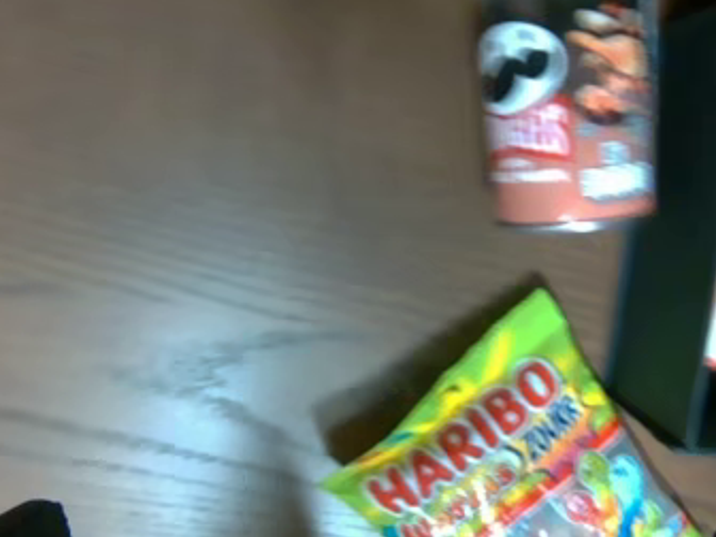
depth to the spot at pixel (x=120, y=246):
0.326 meters.
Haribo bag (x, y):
(x=518, y=497)
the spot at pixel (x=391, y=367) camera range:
0.345 meters.
